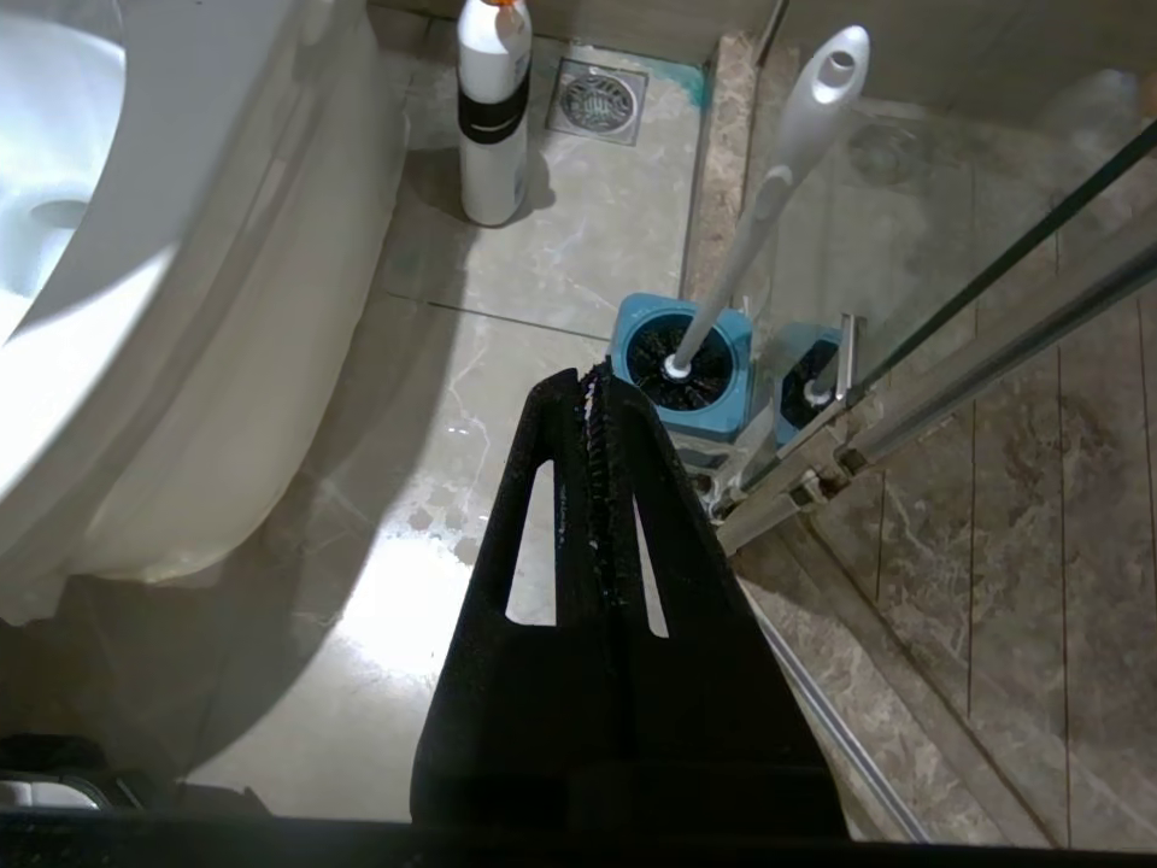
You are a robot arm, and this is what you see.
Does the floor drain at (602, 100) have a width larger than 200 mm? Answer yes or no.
No.
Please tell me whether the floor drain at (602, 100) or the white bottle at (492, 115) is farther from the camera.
Between the floor drain at (602, 100) and the white bottle at (492, 115), the greater distance from the camera belongs to the floor drain.
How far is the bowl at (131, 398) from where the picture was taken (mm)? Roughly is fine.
From the lens, the bowl at (131, 398) is about 348 mm away.
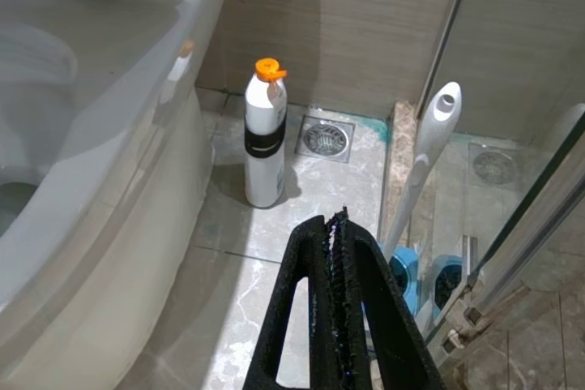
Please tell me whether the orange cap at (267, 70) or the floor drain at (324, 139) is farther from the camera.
Between the orange cap at (267, 70) and the floor drain at (324, 139), the greater distance from the camera belongs to the floor drain.
